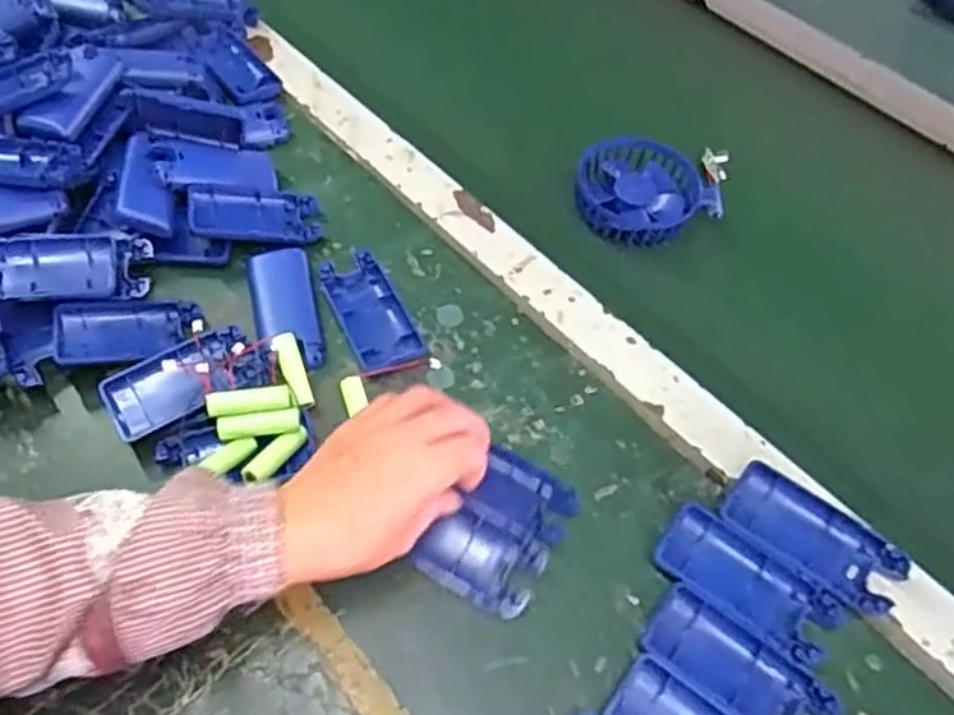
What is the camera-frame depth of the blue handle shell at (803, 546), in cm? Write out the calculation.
Edges: (723, 496), (890, 605)
True size parallel to the image plane: about 11.4 cm
Size in the image = sqrt((890 - 723)^2 + (605 - 496)^2) = 199 px
Focal length: about 810 px
Distance from the camera = focal length * true size / size in the image = 810 * 11.4 / 199 = 46.4 cm
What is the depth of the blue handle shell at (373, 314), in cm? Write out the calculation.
Edges: (356, 251), (411, 367)
True size parallel to the image plane: about 8.8 cm
Size in the image = sqrt((411 - 356)^2 + (367 - 251)^2) = 128 px
Distance from the camera = focal length * true size / size in the image = 810 * 8.8 / 128 = 55.7 cm
